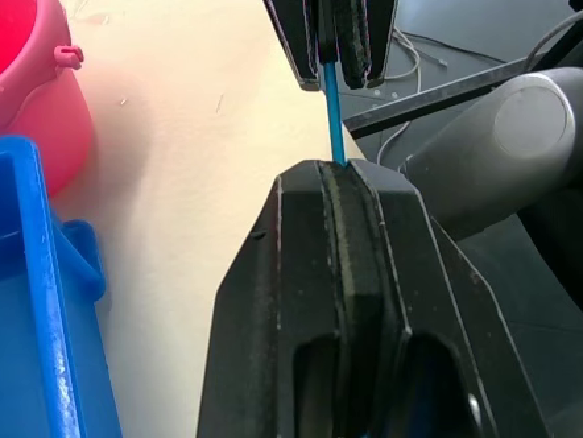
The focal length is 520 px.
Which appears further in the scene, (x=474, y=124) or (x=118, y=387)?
(x=474, y=124)

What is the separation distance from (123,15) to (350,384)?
1.379 feet

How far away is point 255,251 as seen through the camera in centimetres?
6.7

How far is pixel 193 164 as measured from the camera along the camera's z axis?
32.4 cm

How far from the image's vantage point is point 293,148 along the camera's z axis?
1.077 ft

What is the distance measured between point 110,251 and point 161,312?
1.92 inches

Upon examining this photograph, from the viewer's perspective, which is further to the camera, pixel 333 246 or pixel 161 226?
pixel 161 226

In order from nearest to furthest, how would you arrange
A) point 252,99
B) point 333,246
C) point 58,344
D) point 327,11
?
point 333,246 < point 327,11 < point 58,344 < point 252,99

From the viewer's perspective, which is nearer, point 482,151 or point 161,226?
point 161,226

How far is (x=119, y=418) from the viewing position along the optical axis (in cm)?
23.7

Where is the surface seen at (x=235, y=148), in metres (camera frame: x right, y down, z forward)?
(-0.035, -0.045, 0.330)

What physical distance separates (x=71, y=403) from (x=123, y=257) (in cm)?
12.4

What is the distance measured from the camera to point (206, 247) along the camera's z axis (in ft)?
0.955

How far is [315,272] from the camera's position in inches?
2.43

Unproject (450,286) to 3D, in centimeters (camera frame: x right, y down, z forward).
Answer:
(1.9, 0.8, 6.1)

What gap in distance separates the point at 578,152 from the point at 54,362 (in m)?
0.425

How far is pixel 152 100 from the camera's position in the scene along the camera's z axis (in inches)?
14.00

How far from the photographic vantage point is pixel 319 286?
60 mm

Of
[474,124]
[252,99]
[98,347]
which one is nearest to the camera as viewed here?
[98,347]

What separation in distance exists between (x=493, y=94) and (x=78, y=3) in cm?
36.9

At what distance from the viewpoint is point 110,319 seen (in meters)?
0.266

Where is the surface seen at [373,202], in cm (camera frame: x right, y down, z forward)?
(1.1, -0.2, 7.0)
